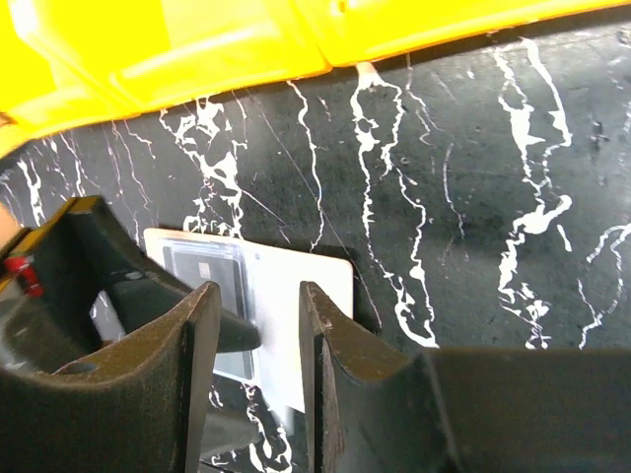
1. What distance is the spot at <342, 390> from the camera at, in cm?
The spot at <342, 390> sits about 6.3cm away.
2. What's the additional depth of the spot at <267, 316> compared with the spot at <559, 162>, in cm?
8.5cm behind.
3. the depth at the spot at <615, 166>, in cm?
Close to 16.7cm.
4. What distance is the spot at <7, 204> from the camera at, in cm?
I'd estimate 38.4cm.
